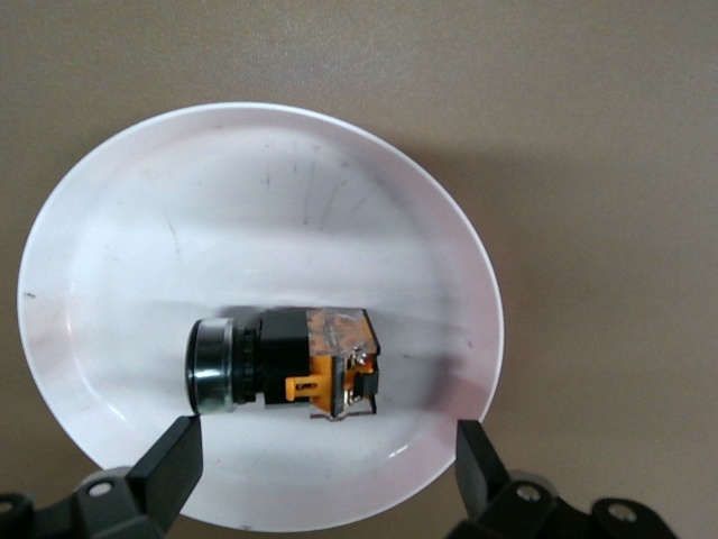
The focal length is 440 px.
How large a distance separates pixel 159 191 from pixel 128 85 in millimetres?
38

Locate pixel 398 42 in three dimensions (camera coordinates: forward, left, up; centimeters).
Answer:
(14.8, -1.3, 7.9)

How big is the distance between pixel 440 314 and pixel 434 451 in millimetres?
62

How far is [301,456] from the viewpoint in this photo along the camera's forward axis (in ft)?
0.668

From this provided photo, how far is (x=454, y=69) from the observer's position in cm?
15.1

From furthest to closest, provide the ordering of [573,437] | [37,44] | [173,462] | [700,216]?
[573,437] > [700,216] > [37,44] > [173,462]

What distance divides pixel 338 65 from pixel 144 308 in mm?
123

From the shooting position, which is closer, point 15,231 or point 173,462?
point 173,462

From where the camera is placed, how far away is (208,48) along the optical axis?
0.488 feet

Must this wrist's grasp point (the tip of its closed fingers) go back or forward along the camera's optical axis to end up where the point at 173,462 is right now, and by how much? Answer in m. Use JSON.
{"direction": "back", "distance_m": 0.037}

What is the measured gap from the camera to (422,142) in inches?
6.28

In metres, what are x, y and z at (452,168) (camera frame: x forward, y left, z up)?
(0.163, -0.034, 0.039)

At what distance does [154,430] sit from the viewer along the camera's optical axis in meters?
0.196

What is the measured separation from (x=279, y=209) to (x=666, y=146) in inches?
5.78

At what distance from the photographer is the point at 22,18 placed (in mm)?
146

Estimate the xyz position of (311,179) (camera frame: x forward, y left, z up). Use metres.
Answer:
(0.161, 0.019, 0.034)

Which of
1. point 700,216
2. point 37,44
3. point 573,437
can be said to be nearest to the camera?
point 37,44

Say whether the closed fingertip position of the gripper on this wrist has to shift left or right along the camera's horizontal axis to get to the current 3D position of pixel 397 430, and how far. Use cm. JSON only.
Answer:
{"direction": "right", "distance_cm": 2.7}

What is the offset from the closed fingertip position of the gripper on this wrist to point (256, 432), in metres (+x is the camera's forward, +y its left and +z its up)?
(0.036, 0.038, -0.015)

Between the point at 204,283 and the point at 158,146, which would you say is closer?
the point at 158,146

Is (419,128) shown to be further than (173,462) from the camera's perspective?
Yes

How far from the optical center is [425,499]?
0.715 feet

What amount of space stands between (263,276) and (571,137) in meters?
0.129

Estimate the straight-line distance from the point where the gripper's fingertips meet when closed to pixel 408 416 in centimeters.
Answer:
4.4

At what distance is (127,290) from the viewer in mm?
176

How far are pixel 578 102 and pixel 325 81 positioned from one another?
0.298 ft

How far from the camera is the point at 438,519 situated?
223 millimetres
